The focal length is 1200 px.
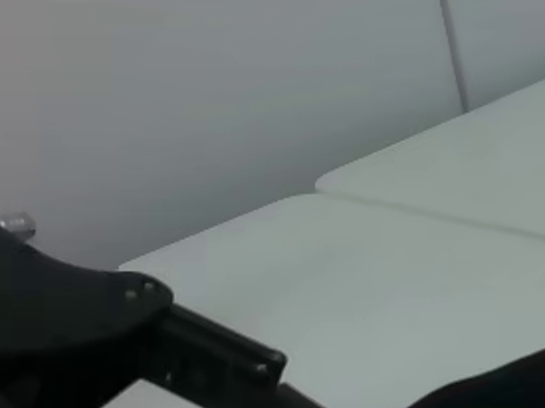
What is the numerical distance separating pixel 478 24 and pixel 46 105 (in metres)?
0.380

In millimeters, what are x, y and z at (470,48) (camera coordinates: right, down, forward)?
(170, -134, 1023)

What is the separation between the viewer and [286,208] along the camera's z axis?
0.871 metres

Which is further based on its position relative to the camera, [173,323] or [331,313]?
[331,313]

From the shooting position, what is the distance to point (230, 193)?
938 millimetres

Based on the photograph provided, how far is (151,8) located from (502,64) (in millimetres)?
327

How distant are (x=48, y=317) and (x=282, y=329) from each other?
29.5 cm

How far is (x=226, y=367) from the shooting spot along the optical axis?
0.384 m

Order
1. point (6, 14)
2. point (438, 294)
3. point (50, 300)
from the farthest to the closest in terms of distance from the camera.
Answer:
point (6, 14) → point (438, 294) → point (50, 300)

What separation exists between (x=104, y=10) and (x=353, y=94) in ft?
0.717

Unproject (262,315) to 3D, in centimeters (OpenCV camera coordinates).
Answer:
(-0.6, 6.3, 67.7)

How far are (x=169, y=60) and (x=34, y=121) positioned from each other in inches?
4.28

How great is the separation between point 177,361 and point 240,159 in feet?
1.826

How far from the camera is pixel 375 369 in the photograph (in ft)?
1.867

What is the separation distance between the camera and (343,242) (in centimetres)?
76.5

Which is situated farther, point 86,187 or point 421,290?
point 86,187

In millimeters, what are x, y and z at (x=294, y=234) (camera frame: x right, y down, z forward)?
(15, 21, 807)

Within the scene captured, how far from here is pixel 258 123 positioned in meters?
0.942

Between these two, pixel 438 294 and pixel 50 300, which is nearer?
pixel 50 300

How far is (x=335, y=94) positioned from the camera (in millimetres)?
969

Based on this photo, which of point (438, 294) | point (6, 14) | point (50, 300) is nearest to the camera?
point (50, 300)

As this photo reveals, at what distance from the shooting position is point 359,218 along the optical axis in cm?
80.2

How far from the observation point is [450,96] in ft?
3.351
